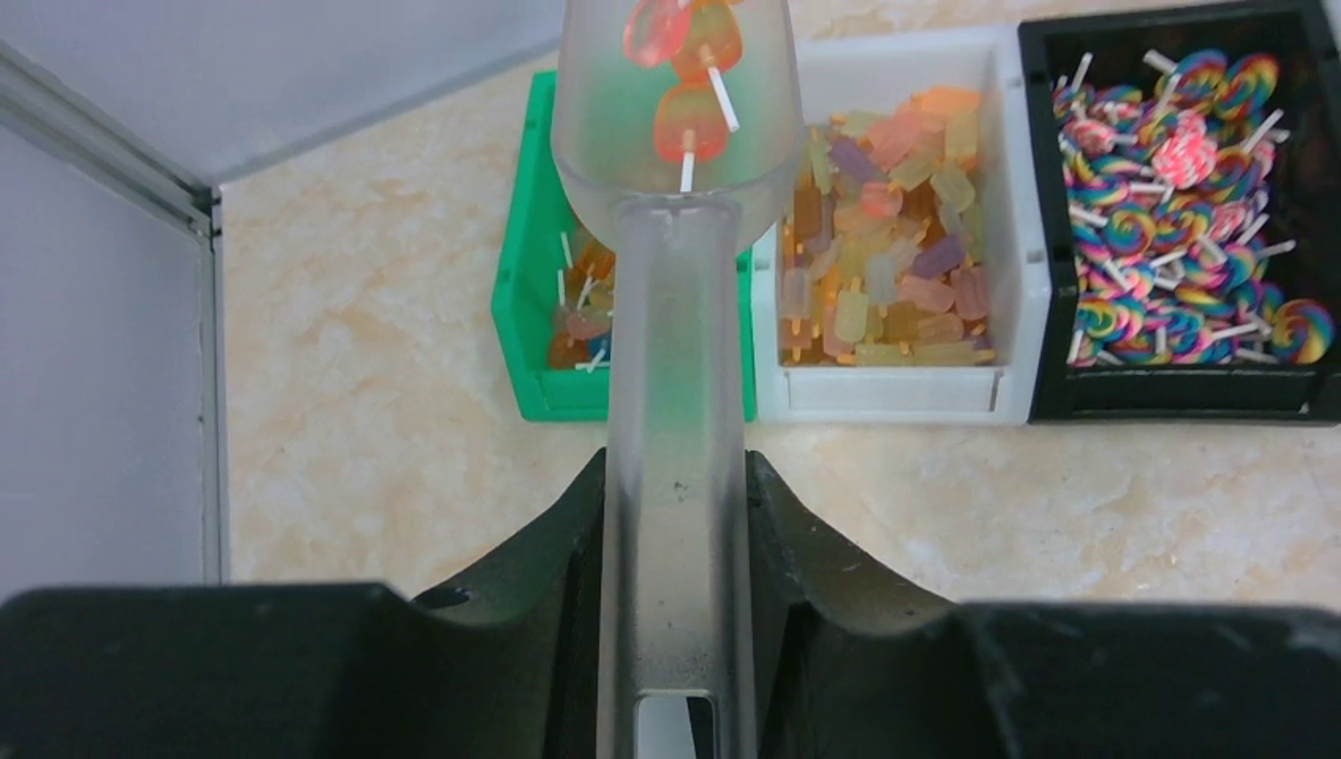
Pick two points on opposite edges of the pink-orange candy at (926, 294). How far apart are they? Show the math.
True size ≈ 2.7 cm
Opposite edges: (896, 287), (952, 301)
Apparent size = sqrt((952 - 896)^2 + (301 - 287)^2) = 58 px
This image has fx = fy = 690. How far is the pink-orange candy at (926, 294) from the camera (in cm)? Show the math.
Depth = focal length * true size / apparent size = 690 * 2.7 / 58 = 32.1 cm
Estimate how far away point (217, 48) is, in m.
0.439
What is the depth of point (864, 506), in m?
0.332
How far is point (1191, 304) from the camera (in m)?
0.308
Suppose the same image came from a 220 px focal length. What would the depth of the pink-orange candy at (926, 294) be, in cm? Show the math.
Depth = focal length * true size / apparent size = 220 * 2.7 / 58 = 10.2 cm
